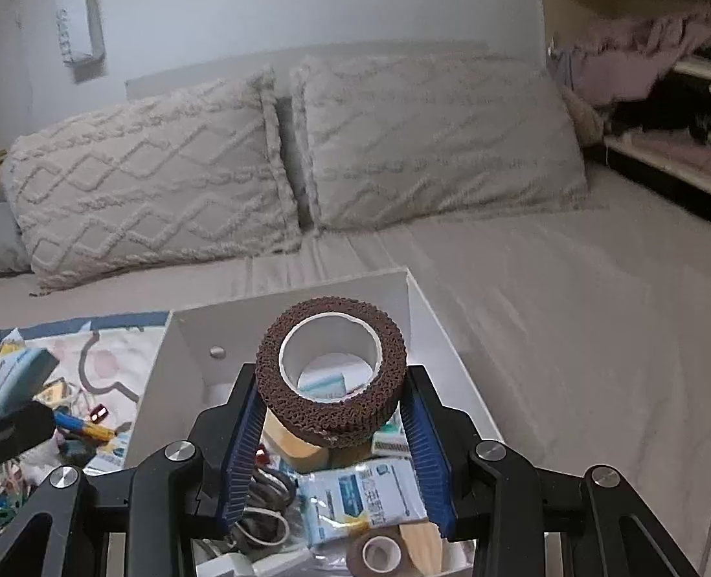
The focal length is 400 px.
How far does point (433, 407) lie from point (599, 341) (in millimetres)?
473

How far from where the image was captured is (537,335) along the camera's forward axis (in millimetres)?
489

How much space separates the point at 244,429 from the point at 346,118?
0.758 meters

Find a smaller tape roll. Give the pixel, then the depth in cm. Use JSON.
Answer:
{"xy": [379, 552], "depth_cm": 24.7}

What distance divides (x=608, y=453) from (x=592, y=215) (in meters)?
0.616

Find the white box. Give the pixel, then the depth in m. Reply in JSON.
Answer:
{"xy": [176, 365], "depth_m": 0.375}

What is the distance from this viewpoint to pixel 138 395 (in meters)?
0.431

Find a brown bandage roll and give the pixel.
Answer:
[331,379]

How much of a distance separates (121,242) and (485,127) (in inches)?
32.12

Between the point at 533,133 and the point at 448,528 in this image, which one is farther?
the point at 533,133

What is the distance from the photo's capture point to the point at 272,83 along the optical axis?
0.747 metres

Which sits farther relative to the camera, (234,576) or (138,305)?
(138,305)

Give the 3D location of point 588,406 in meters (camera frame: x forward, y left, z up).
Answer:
(0.374, -0.258, -0.131)

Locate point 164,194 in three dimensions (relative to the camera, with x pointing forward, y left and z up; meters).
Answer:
(0.723, 0.384, 0.188)

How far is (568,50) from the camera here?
0.978 metres

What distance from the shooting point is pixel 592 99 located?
934 mm

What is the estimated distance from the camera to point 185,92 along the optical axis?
0.708m

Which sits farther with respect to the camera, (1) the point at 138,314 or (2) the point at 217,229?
(2) the point at 217,229

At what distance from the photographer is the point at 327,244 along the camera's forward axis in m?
0.789

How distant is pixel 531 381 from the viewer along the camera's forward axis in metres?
0.424
